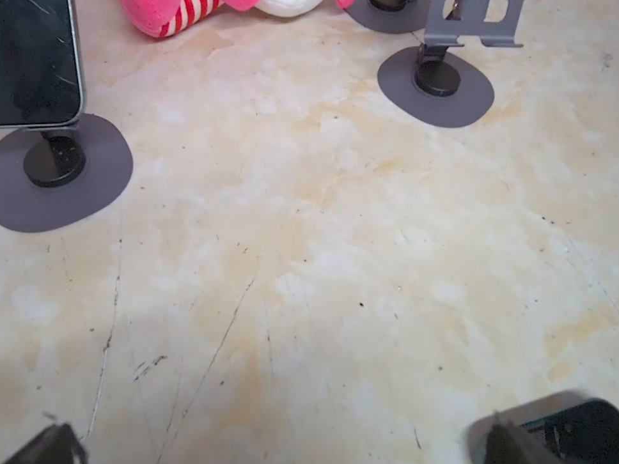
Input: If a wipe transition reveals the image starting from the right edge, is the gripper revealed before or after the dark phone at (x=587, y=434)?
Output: After.
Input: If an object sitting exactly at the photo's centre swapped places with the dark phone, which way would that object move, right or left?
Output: Right.
